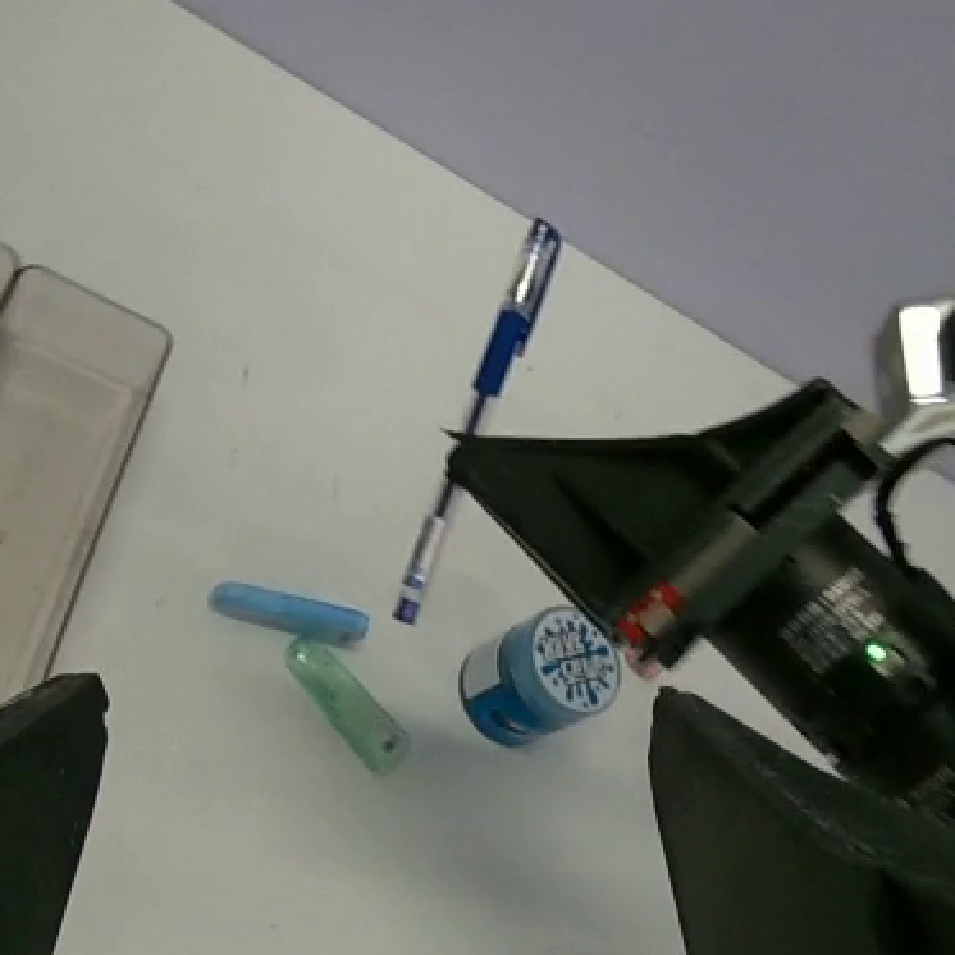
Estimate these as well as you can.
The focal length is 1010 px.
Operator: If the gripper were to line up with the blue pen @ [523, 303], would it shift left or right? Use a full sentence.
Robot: Aligning the TCP with the blue pen @ [523, 303] requires a shift to the right.
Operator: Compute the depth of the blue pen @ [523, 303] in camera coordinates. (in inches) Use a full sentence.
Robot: The camera sees the blue pen @ [523, 303] at a depth of 13.5 inches.
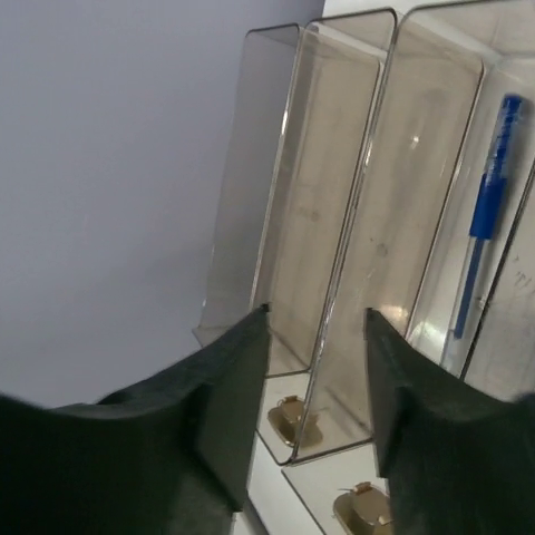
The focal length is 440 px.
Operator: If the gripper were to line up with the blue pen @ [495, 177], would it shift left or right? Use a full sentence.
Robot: Aligning the TCP with the blue pen requires a shift to the right.
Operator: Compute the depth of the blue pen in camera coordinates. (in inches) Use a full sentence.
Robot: The camera sees the blue pen at a depth of 7.7 inches.
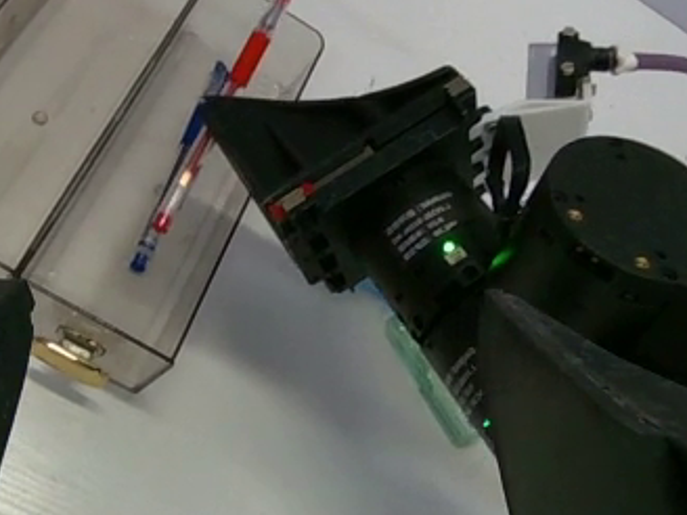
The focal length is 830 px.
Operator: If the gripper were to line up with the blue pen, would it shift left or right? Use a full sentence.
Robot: Aligning the TCP with the blue pen requires a shift to the left.
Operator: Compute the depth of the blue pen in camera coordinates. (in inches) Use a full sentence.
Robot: The camera sees the blue pen at a depth of 20.1 inches.
